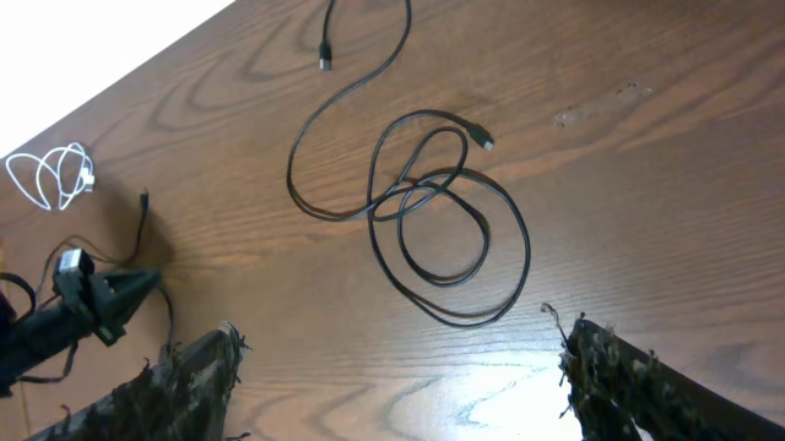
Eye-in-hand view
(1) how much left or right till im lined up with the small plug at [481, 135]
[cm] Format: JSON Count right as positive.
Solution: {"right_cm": 9.1}
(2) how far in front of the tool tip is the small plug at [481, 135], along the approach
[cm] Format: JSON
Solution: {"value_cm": 32.9}
